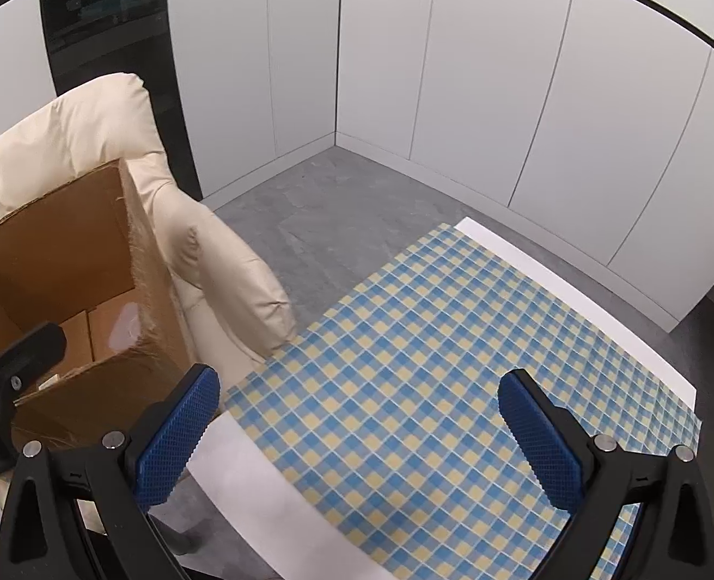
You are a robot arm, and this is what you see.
The spot at (421, 172) — depth?
Close to 138.1 cm.

The spot at (308, 277) or the spot at (410, 341), farther from camera?
I'd go with the spot at (308, 277).

Is the spot at (632, 318) more distant from the camera than 230 cm?
no

Does the spot at (126, 89) or the spot at (504, 219) sit farther from the camera?
The farther one is the spot at (504, 219).

